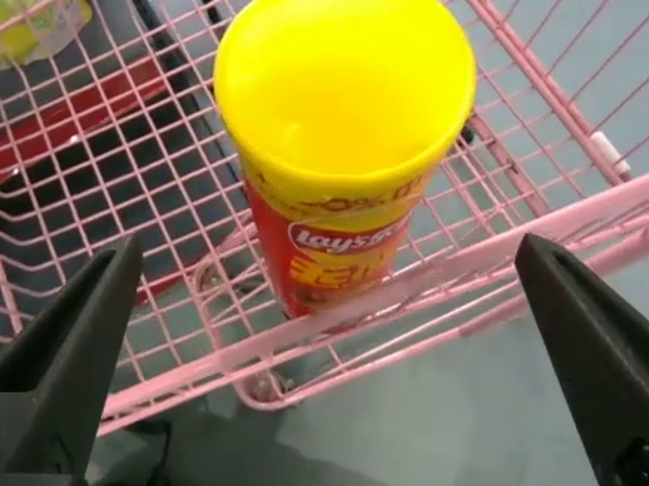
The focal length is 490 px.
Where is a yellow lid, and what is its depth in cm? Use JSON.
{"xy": [345, 73], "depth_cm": 13.8}
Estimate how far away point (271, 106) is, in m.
0.137
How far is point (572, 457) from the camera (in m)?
0.824
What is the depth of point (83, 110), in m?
0.509
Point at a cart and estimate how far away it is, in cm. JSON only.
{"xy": [606, 161], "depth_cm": 36.9}
